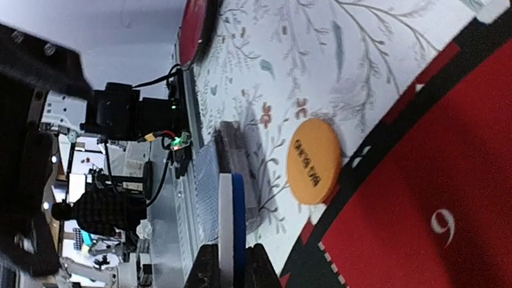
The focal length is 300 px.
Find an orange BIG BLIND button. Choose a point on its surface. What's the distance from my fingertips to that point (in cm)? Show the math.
Where the fingertips would meet: at (233, 256), depth ~ 9.3 cm
Orange BIG BLIND button: at (315, 156), depth ~ 15.6 cm
Forward = object depth - fingertip depth = 15.6 - 9.3 = 6.3 cm
Right of the fingertips ~ 4.5 cm
Down from the fingertips ~ -2.3 cm
Straight-line distance = sqrt(forward**2 + right**2 + down**2) = sqrt(6.3**2 + 4.5**2 + (-2.3)**2) = 8.1 cm
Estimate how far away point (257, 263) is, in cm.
7.7
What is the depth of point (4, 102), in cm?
14.4
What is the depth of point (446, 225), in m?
0.08
